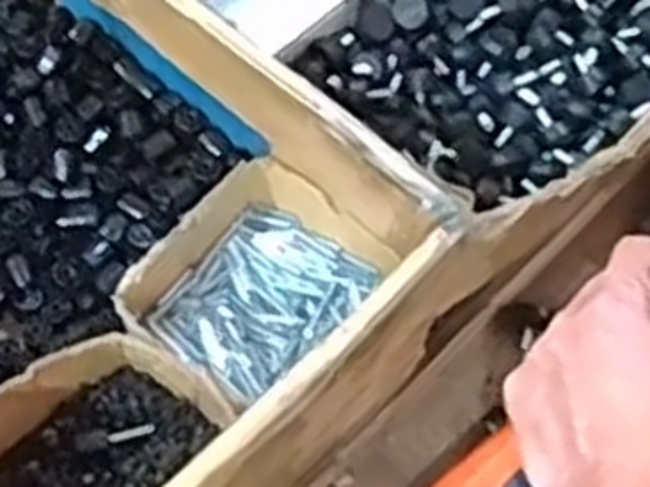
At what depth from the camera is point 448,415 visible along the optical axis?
2.959 feet

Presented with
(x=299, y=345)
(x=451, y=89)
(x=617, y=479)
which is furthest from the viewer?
(x=451, y=89)

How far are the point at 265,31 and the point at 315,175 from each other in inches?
5.46

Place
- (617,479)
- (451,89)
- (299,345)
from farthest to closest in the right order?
(451,89) → (299,345) → (617,479)

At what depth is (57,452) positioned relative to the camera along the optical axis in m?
0.781

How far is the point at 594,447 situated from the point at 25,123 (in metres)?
0.500

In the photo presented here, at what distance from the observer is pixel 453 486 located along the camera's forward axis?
2.721 ft

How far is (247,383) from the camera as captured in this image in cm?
80.7

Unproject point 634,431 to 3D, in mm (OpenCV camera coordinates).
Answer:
(132, 80, 557)

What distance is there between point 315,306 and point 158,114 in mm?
180

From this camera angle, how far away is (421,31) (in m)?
0.957

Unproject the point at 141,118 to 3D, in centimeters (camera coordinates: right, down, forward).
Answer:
(-13.2, -9.0, 88.3)

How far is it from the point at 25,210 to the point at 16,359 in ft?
0.361

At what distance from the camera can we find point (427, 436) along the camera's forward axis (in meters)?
0.899

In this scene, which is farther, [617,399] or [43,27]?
[43,27]

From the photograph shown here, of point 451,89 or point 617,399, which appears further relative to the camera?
point 451,89

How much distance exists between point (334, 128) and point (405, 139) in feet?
0.467

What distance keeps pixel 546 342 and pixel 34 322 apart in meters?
0.393

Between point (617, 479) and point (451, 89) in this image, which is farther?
point (451, 89)

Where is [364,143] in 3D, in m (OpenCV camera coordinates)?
(0.023, -0.061, 0.750)

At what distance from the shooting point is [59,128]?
2.912 ft

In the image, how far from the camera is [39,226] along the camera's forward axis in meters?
0.870

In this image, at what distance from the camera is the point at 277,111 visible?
81.0 centimetres
